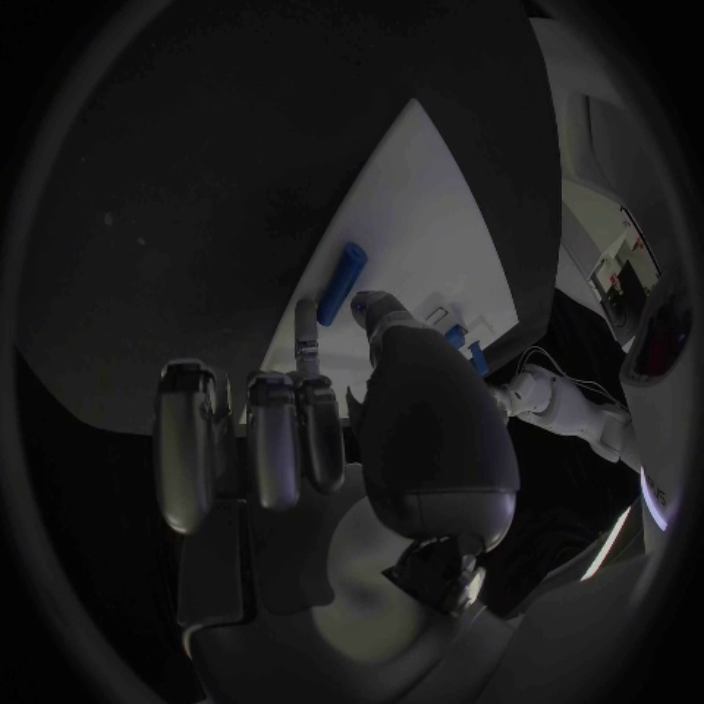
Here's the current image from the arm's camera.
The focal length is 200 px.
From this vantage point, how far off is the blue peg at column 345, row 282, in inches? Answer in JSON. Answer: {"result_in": 4.5}
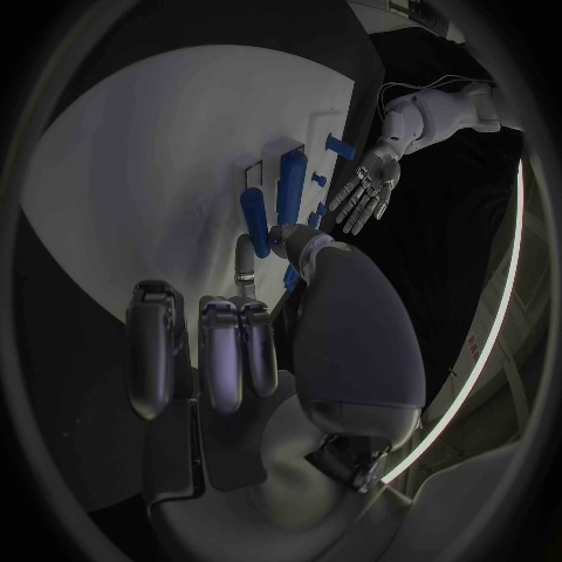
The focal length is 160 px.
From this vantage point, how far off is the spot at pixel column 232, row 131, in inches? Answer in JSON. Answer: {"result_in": 3.3}
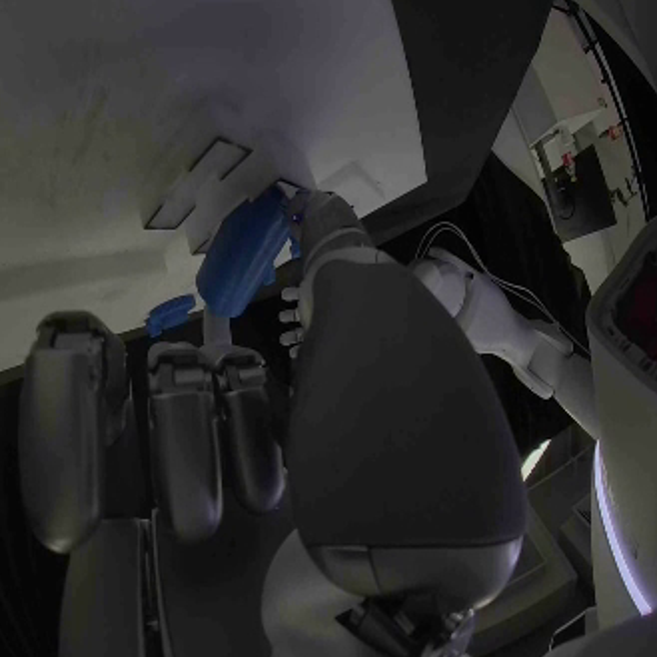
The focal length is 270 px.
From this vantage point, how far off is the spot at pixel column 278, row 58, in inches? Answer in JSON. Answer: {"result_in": 2.7}
